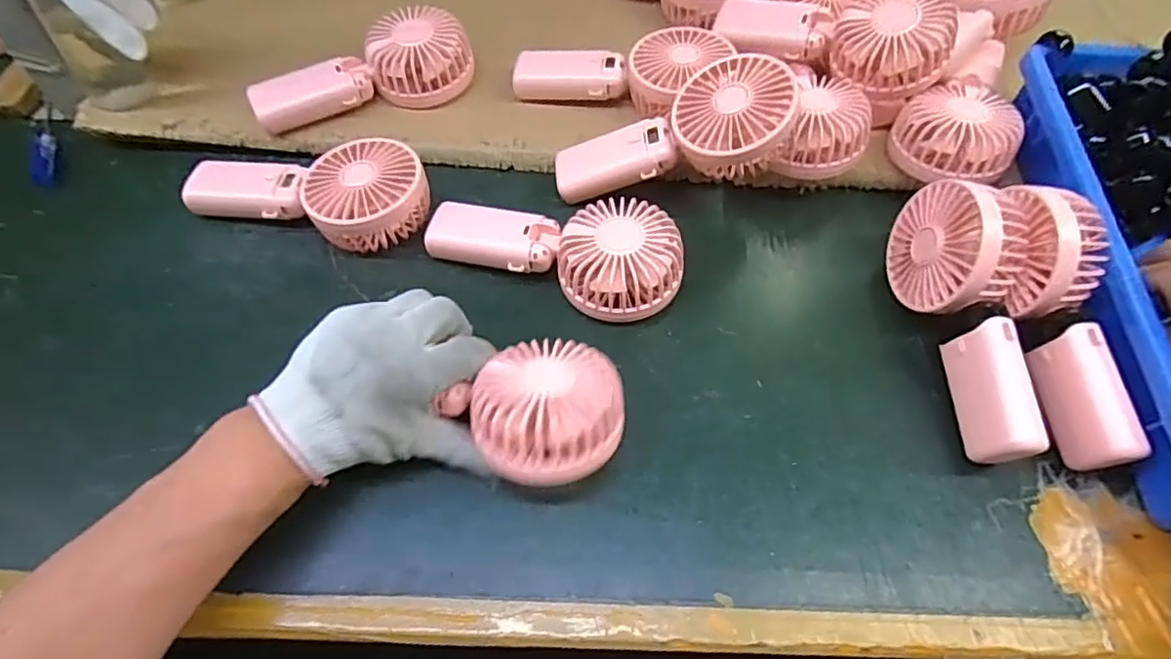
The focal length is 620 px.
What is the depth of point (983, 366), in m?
0.363
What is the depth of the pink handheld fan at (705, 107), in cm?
46.6
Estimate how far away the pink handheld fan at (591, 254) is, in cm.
44.4
